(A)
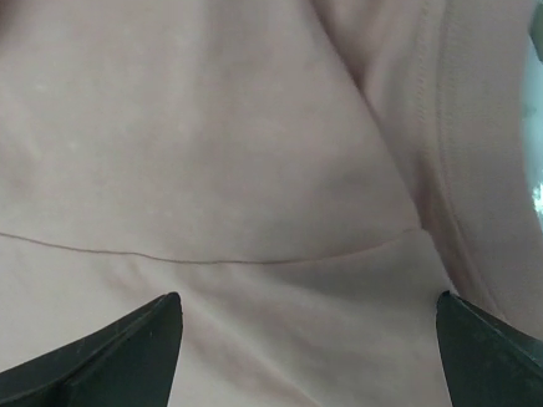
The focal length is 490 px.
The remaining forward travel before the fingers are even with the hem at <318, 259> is 2.6cm.
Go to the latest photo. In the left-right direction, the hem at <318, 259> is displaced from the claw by 0.3cm right.
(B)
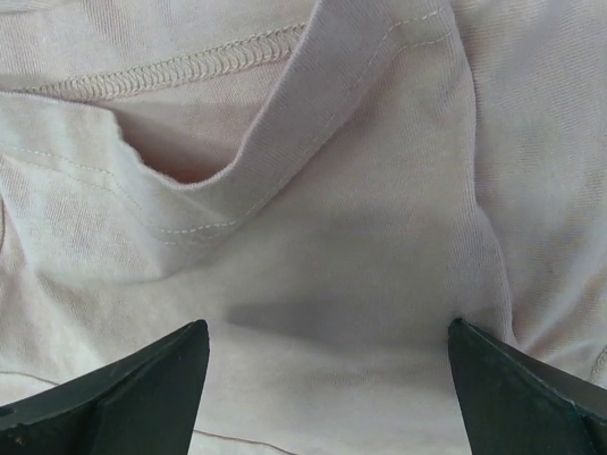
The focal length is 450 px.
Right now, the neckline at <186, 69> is 9.0cm from the gripper tips.
